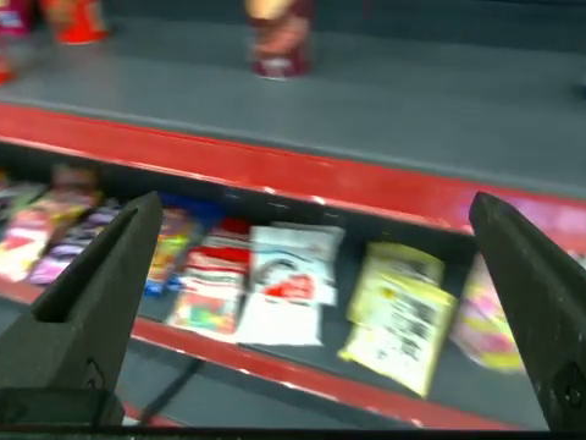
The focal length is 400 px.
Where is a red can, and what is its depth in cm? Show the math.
Pixel: (272, 50)
Opposite edges: (253, 39), (308, 39)
Span in pixels = 308 − 253 = 55 px
Real span ≈ 5.8 cm
Depth = focal length × real span / span in pixels = 400 × 5.8 / 55 = 42.2 cm
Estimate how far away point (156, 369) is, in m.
1.045
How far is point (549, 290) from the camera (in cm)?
8.7
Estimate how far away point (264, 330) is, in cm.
67.6
